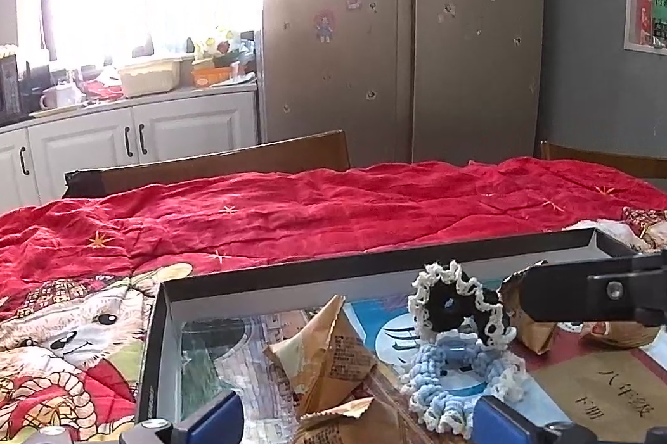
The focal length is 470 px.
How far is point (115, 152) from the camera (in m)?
1.511
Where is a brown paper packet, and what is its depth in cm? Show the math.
Position in the image: (324, 362)
Opposite edges: (287, 376), (359, 338)
Apparent size = sqrt((359 - 287)^2 + (376 - 338)^2) = 81 px
Actual size ≈ 3.8 cm
Distance = focal length * actual size / apparent size = 470 * 3.8 / 81 = 22.0 cm
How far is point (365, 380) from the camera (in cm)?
23.6
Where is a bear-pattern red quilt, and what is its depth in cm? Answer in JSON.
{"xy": [18, 333], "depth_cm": 27.1}
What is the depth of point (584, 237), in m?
0.338
